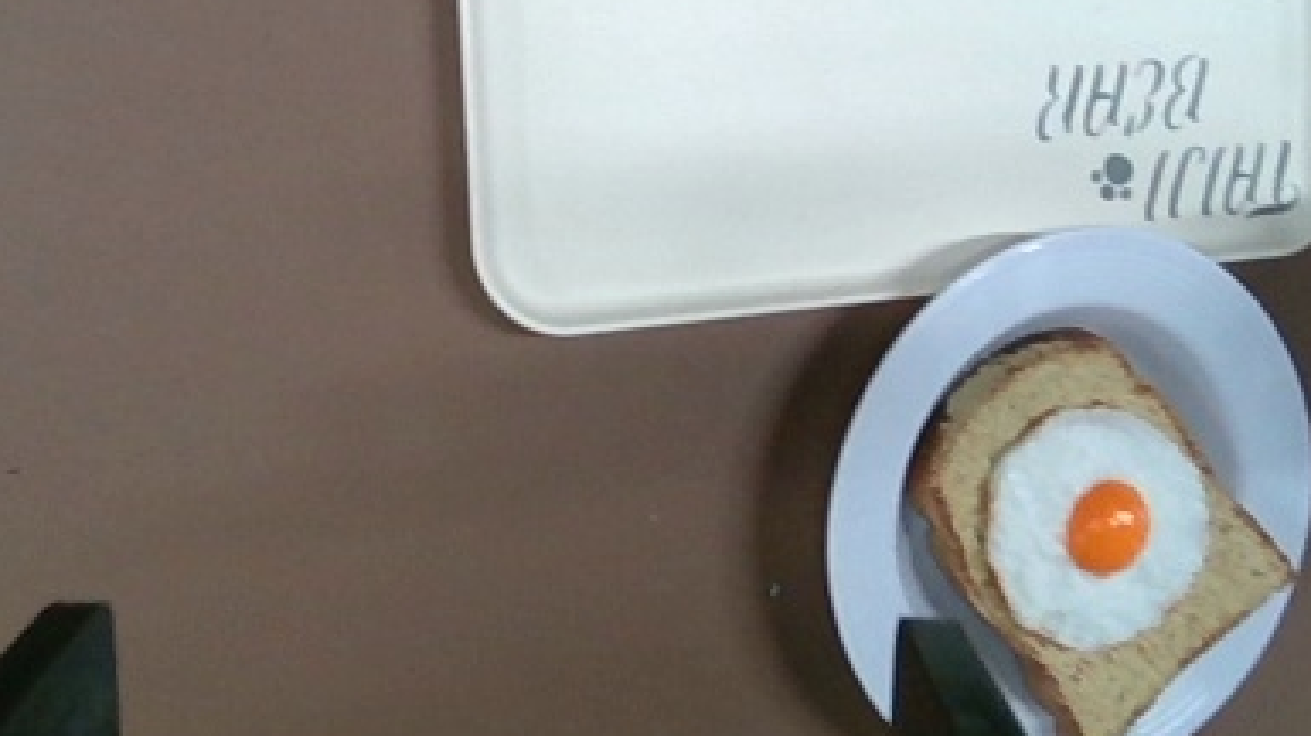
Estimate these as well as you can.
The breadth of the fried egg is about 8.9 centimeters.
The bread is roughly 14.4 centimeters across.
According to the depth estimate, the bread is 49.8 centimeters from the camera.
